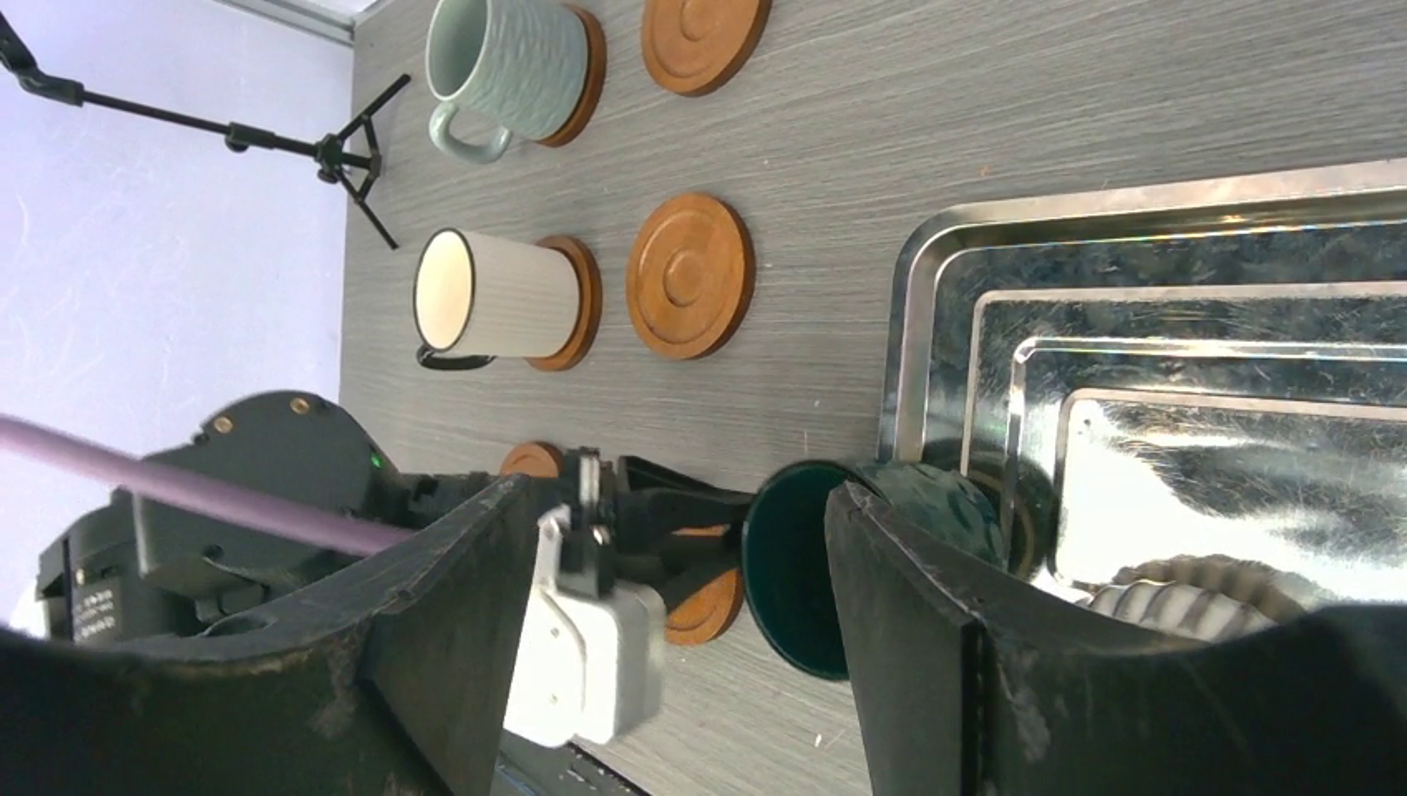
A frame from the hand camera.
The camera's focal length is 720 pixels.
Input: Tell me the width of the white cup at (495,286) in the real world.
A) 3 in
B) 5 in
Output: A
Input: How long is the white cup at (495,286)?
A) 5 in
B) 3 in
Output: A
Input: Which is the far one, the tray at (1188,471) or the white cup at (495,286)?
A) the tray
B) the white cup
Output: B
